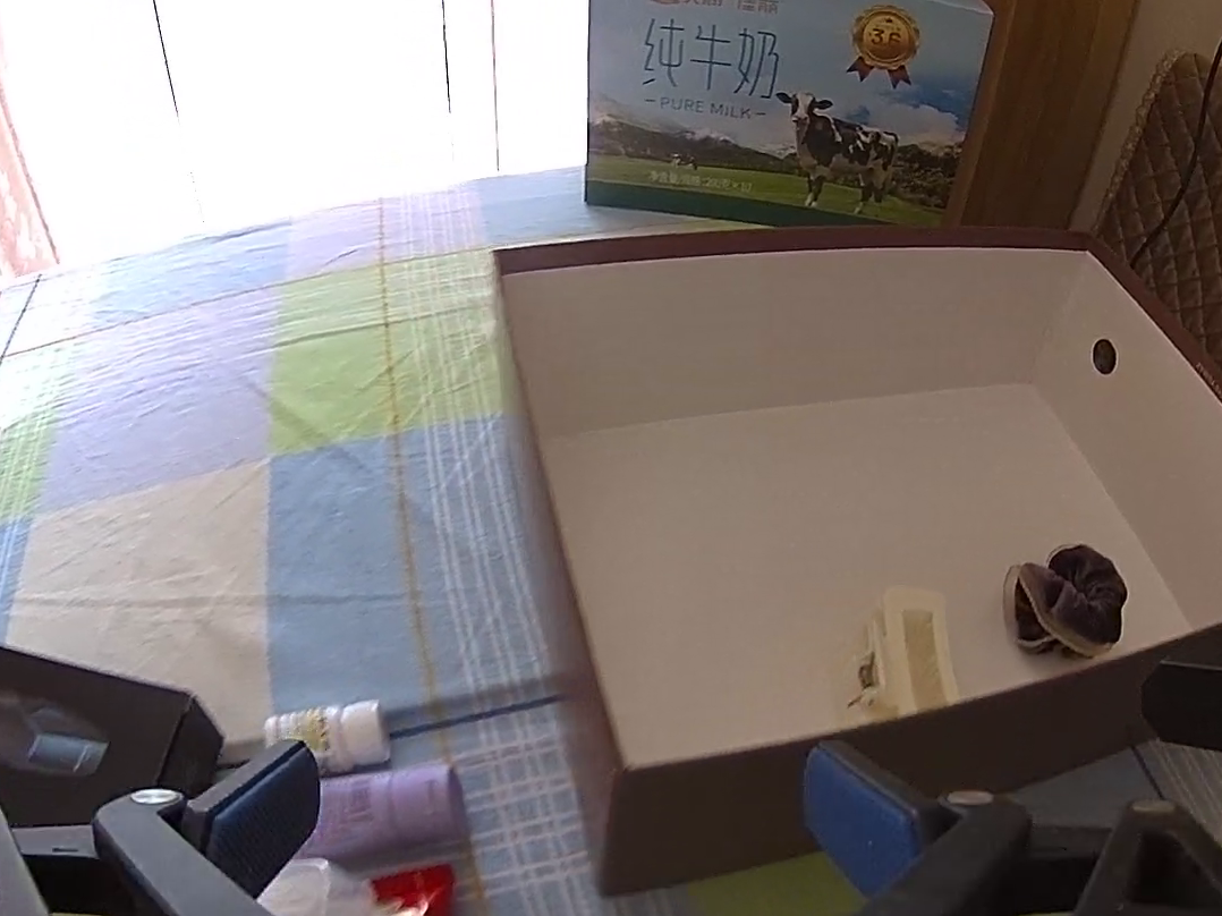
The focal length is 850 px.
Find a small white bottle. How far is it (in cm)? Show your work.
Pixel: (349, 738)
Edges: (322, 707), (331, 775)
Apparent size = √((331 − 322)² + (775 − 707)²) = 69 px
True size ≈ 2.7 cm
Depth = focal length × true size / apparent size = 850 × 2.7 / 69 = 33.3 cm
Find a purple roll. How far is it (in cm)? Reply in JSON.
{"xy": [374, 815], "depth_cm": 29.1}
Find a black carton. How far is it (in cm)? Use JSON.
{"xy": [27, 734], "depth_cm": 28.0}
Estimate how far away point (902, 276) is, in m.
0.39
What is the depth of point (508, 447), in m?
0.44
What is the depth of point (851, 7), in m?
0.45
